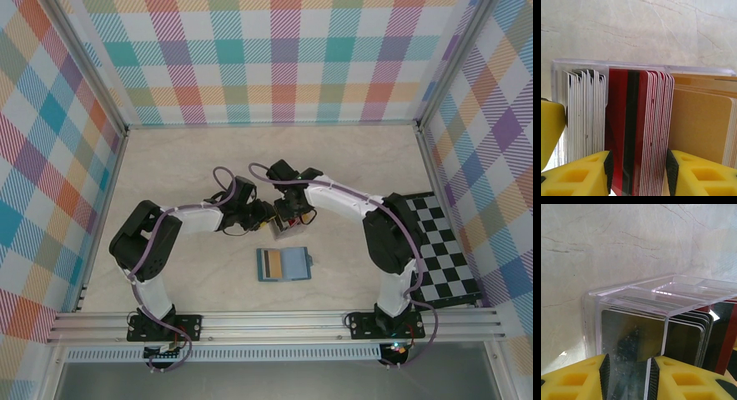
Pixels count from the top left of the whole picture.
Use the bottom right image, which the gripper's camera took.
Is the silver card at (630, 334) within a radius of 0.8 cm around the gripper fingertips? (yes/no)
No.
